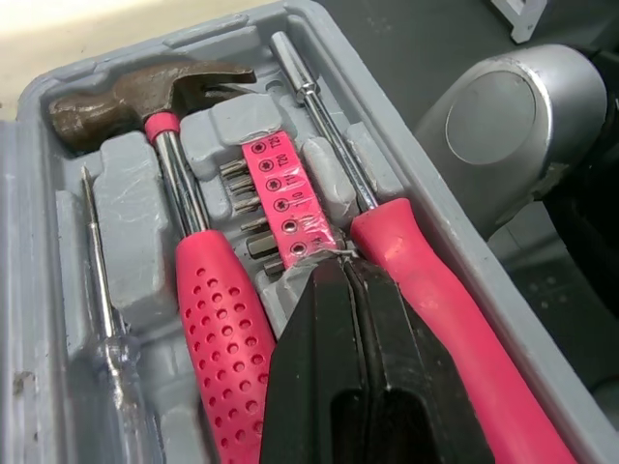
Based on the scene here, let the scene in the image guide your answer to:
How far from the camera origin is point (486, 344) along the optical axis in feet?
0.268

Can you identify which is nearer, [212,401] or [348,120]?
[212,401]

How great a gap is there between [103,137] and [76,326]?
0.214ft

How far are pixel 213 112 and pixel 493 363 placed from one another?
103 mm

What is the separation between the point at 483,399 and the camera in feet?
0.250

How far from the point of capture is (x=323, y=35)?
12.9 centimetres

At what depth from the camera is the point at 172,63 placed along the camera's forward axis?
0.131 m

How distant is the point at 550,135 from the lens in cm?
20.4

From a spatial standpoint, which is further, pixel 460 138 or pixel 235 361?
pixel 460 138

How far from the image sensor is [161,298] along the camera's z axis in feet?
0.325

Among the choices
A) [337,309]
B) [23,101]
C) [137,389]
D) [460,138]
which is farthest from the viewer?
[460,138]

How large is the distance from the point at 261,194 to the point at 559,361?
0.275ft

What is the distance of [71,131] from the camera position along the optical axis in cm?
12.2

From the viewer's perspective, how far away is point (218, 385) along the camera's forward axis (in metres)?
0.090

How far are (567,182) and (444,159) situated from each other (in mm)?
77

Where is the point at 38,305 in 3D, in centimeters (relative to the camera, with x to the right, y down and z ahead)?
(-6.6, 1.8, 9.1)

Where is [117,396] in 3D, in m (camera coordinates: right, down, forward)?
(-0.048, 0.040, 0.092)

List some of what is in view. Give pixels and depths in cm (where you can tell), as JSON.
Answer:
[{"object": "pink-handled screwdriver", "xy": [426, 290], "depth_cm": 8.5}, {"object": "hammer", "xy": [179, 192], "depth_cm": 11.6}, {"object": "thin clear-handled screwdriver", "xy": [105, 337]}]
